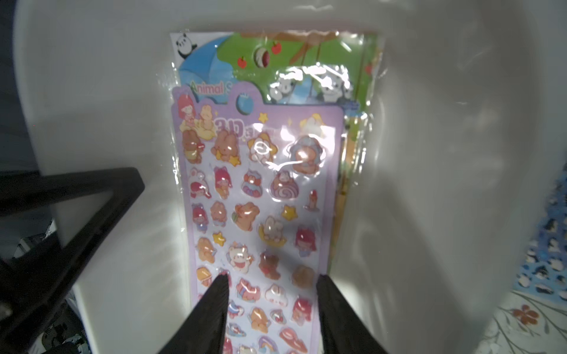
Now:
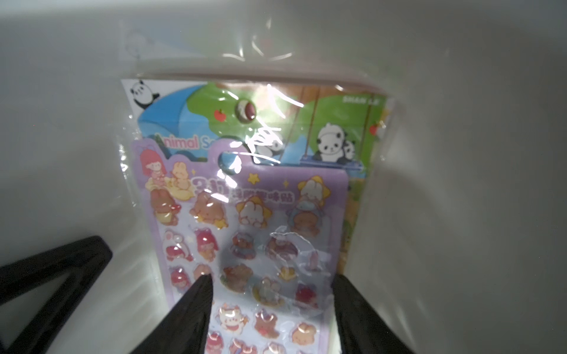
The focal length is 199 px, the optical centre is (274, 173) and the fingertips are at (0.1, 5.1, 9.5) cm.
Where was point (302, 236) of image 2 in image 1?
[303, 173]
